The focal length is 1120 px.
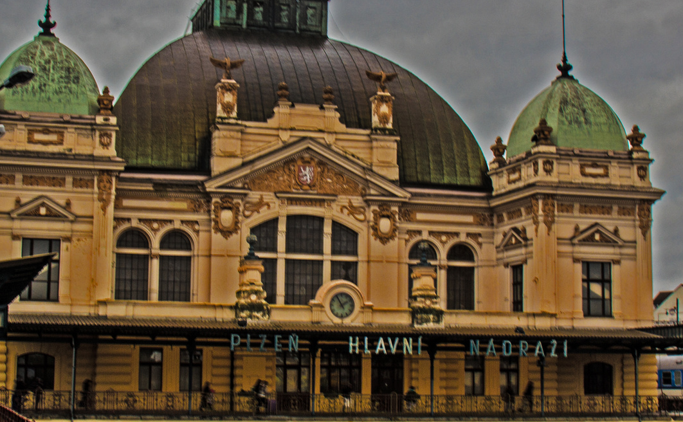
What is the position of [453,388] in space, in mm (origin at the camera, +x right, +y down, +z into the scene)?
(5008, 7962, 51015)

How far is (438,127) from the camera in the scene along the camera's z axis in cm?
5749

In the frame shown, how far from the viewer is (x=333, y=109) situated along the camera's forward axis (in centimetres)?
5252

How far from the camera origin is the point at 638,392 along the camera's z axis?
50858 millimetres

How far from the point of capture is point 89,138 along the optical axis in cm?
4800

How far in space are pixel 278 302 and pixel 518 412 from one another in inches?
454

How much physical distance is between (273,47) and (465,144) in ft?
36.1

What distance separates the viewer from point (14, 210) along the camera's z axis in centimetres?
4650

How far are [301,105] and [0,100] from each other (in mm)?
13519

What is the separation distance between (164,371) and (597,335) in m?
18.8

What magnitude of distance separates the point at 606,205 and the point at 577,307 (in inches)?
201

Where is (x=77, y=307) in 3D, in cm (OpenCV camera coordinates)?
(-1096, 399, 4644)

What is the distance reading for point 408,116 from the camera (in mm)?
57105

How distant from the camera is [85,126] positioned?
157ft

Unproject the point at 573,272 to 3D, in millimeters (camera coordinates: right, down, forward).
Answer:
(10753, 2836, 52616)

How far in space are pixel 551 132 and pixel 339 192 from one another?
34.7 ft

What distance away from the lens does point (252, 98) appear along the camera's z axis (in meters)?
53.7

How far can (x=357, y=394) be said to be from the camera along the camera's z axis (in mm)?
45424
